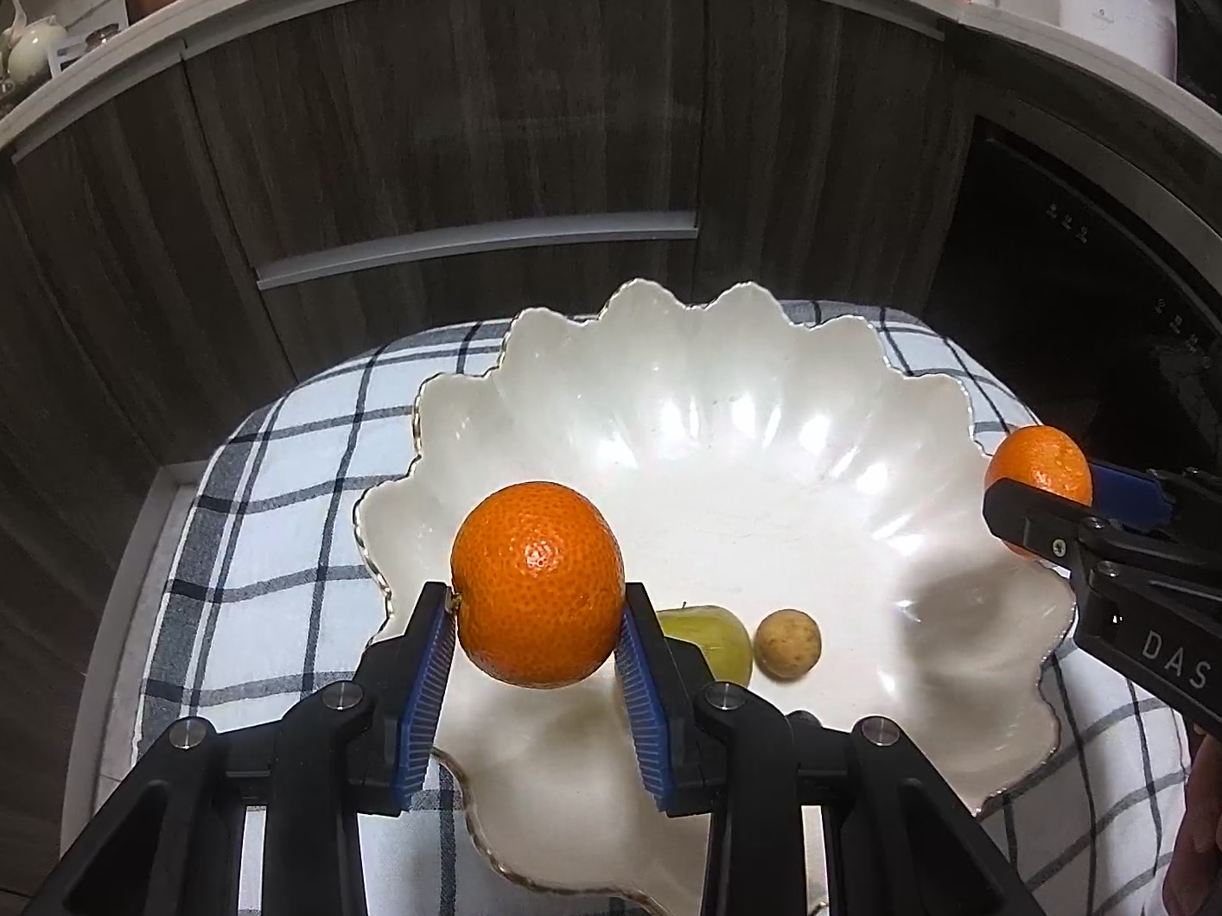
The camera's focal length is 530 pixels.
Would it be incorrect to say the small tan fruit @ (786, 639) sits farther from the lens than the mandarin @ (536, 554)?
no
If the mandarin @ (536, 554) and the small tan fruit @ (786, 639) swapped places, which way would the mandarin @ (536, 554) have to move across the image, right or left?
right
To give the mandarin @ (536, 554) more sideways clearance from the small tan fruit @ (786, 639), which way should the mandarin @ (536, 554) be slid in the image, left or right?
left
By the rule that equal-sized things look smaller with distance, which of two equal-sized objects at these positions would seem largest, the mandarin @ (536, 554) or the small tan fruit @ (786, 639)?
the mandarin
